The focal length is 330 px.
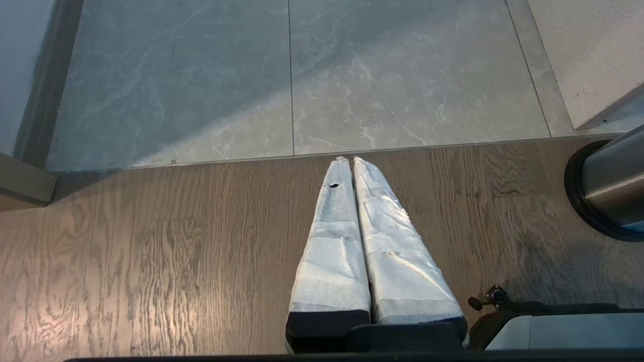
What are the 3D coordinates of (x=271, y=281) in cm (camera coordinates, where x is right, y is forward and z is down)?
(-10.2, 67.9, 19.7)

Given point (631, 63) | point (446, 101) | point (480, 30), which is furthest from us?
point (480, 30)

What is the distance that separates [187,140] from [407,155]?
1.728 ft

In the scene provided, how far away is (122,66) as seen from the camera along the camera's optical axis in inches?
34.30

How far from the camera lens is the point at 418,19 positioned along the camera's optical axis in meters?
0.895

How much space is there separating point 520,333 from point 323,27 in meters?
0.830

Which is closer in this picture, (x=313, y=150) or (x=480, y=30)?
(x=313, y=150)

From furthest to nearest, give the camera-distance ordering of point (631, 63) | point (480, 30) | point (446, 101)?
point (480, 30)
point (446, 101)
point (631, 63)

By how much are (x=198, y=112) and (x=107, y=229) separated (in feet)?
1.116

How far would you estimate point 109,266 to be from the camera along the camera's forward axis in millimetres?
697

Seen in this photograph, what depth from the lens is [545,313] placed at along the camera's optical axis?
1.352 ft

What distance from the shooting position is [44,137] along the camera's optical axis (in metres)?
0.782

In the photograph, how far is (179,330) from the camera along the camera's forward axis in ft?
2.143

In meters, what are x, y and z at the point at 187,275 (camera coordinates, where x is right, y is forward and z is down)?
(-0.279, 0.687, 0.187)

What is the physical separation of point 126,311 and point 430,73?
2.920 feet

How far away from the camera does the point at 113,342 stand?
0.649 metres

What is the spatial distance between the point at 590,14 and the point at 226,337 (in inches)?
40.24

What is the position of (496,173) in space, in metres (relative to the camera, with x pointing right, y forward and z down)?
(0.402, 0.741, -0.032)

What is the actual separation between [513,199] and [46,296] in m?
1.021

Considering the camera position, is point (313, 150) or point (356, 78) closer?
point (313, 150)

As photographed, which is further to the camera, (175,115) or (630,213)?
(175,115)

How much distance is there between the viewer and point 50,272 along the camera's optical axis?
2.285 feet

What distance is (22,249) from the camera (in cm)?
71.3
